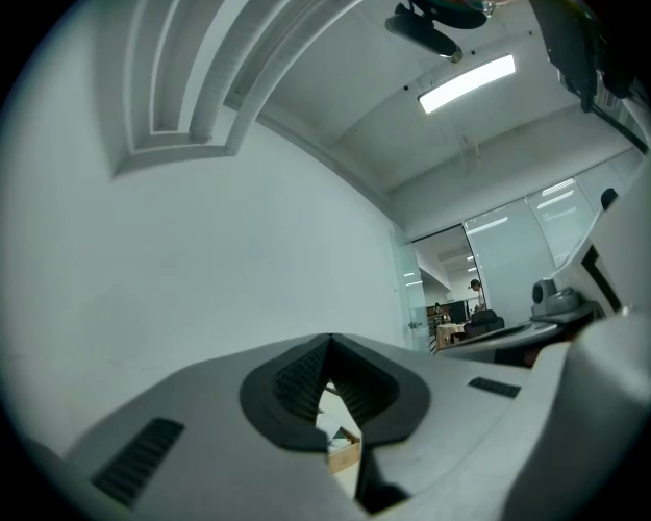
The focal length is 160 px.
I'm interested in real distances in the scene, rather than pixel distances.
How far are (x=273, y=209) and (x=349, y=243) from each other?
66.4 centimetres

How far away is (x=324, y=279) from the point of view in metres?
0.96

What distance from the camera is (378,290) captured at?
1374 millimetres

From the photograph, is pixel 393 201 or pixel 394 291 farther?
pixel 393 201

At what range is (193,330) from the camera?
446 mm

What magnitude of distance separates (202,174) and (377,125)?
7.194ft

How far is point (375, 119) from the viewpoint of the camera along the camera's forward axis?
158.6 centimetres

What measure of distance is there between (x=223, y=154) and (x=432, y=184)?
299.9 centimetres

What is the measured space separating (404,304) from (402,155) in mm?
2252

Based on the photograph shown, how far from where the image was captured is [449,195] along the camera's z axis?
6.769 ft

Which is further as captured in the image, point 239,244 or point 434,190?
point 434,190

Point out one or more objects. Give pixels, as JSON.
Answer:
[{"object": "box", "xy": [343, 451]}]

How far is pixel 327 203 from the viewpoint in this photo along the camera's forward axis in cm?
122.2

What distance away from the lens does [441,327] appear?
2657mm

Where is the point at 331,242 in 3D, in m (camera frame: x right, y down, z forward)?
(0.045, -0.131, 1.115)

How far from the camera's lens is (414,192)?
8.184 ft

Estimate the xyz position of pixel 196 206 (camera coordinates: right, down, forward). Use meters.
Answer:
(-0.570, -0.235, 0.559)

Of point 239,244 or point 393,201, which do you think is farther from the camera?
point 393,201
